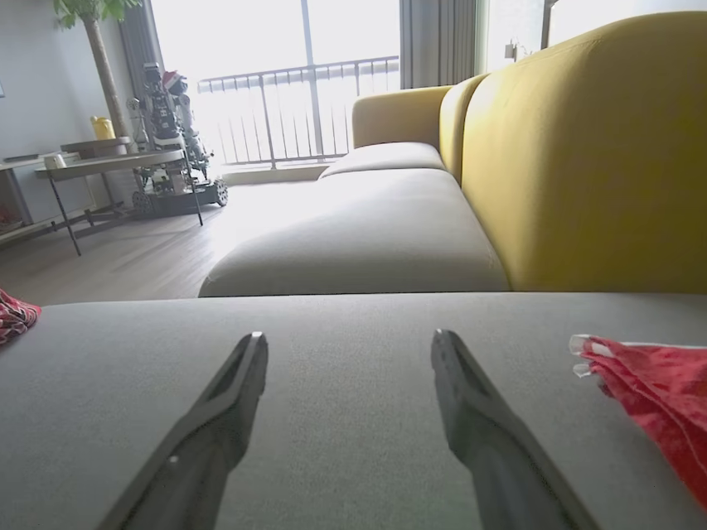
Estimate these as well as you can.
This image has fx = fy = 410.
1. How far are point (700, 433) and point (2, 186) from each other? Give it in cm.
272.8 cm
2. Depth ordering question: point (704, 151) in front of point (2, 186) relative to the camera? Write 1 for yes and 0 for no.
1
3. Tell me how far into the scene point (692, 504) sits, measured from the camera. Give it in cm.
21.9 cm
